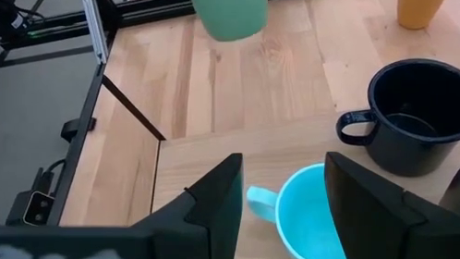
<question>In the camera image, with column numbers increasing leftward, does the dark mug located at <426, 112> have a larger or smaller column number than the gripper?</question>
<answer>smaller</answer>
<question>For a person facing the camera, which one is on their right, the blue mug located at <295, 208> or the dark mug located at <426, 112>?</question>
<answer>the blue mug</answer>
<question>Viewing this photo on a small screen that starts at the top and scrolls down, which of the blue mug located at <295, 208> or the dark mug located at <426, 112> comes into view first?</question>
<answer>the dark mug</answer>
